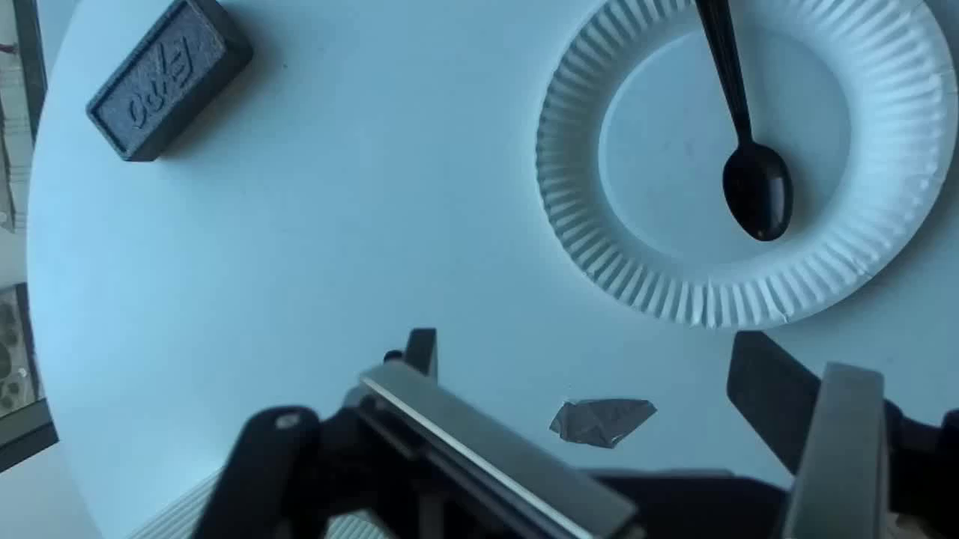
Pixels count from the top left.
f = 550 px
1. Before I go further, how long is the grey tape scrap at 603,421? Round it. Answer in a sentence.
I'd put the grey tape scrap at 603,421 at 0.06 metres.
2. How far is the grey tape scrap at 603,421 from me, looking through this camera? Round it. Answer in a sentence.
It's 0.39 metres away.
3. Give me the depth of the spoon at 759,192. Round it. Answer in a sentence.
I'd estimate 0.32 metres.
